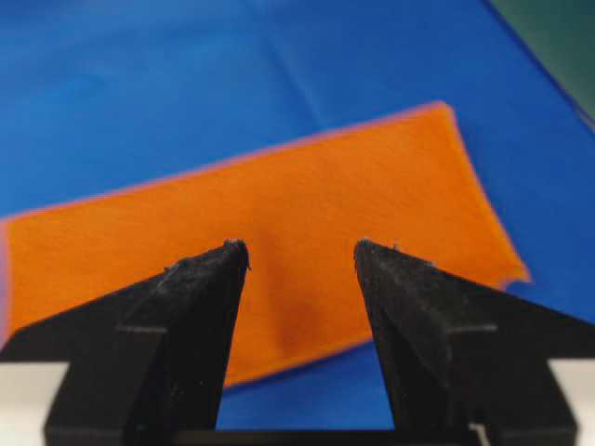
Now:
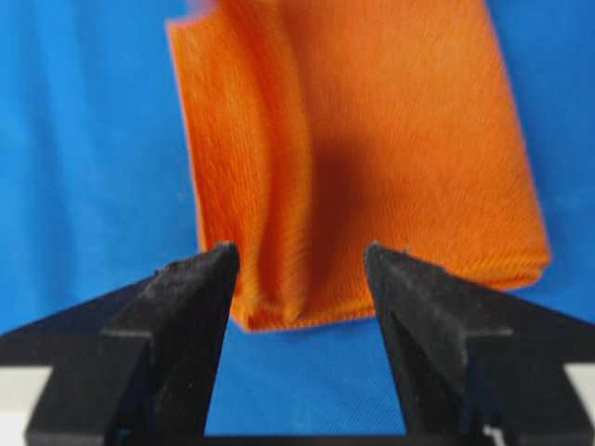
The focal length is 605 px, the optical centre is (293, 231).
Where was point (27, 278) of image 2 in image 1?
out of view
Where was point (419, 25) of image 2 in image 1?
[192, 197]
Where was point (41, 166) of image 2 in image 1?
out of view
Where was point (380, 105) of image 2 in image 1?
[168, 254]
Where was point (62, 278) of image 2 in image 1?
out of view
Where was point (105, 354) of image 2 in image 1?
on the gripper
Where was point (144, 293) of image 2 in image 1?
on the gripper
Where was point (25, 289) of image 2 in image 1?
out of view
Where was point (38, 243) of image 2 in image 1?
out of view
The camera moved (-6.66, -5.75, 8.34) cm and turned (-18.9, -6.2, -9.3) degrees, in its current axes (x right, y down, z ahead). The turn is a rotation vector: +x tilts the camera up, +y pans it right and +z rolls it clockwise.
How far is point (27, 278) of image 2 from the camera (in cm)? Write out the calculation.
Same point in image 1: out of view, so can't triangulate
Depth ≈ 27.1 cm
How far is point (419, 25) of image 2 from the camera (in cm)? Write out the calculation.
Same point in image 1: (192, 197)
Lens distortion: small
Corrected for the turn = (192, 197) rotated by (18.9, 6.2, 9.3) degrees = (278, -25)
Shift in x = 278 − 419 = -141 px
Pixels from centre = 278 − 293 = -15 px
Depth = (focal length × move right − pixels from centre × move ahead) ÷ shift = (605 × (-6.66) − (-15) × 8.34) ÷ (-141) = (-4029.3 − (-125.1)) ÷ (-141) = -3904.2 ÷ (-141) = 27.7 cm
